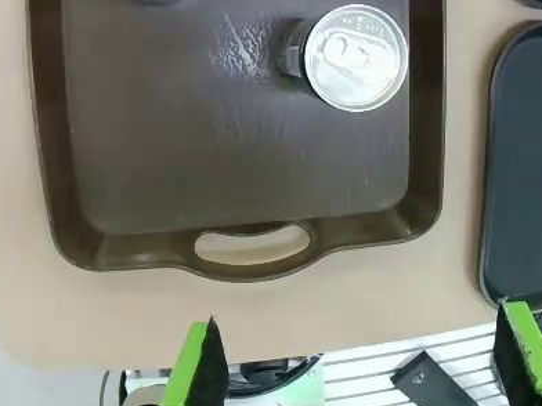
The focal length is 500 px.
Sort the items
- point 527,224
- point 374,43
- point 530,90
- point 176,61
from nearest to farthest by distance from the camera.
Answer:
1. point 374,43
2. point 176,61
3. point 530,90
4. point 527,224

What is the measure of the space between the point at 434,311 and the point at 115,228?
0.921 feet

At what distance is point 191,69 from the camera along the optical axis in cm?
33.6

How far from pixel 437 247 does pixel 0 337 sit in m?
0.39

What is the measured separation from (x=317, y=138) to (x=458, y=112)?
0.12 m

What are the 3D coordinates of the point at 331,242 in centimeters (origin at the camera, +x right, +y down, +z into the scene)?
(4.4, 2.9, 36.8)

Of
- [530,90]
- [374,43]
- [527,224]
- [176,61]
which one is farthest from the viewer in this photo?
[527,224]

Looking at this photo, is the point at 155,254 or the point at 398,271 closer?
the point at 155,254

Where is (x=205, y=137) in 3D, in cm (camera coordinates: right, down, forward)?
(-4.7, -4.6, 35.2)

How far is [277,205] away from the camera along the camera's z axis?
0.37 m

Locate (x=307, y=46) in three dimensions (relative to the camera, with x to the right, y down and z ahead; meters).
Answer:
(0.016, -0.073, 0.226)

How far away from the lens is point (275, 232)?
0.38m

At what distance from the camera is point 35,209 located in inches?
13.99

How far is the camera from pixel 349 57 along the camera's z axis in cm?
22.9

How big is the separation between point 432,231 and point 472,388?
39.8 cm

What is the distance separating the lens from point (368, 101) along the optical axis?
0.24 metres

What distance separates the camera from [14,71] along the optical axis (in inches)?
12.67

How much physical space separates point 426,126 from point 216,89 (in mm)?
156

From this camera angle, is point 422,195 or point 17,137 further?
point 422,195

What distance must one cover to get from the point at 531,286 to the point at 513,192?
10.5cm

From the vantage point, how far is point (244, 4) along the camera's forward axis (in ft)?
1.07

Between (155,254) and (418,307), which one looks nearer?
(155,254)

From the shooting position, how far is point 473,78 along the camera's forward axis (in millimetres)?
361
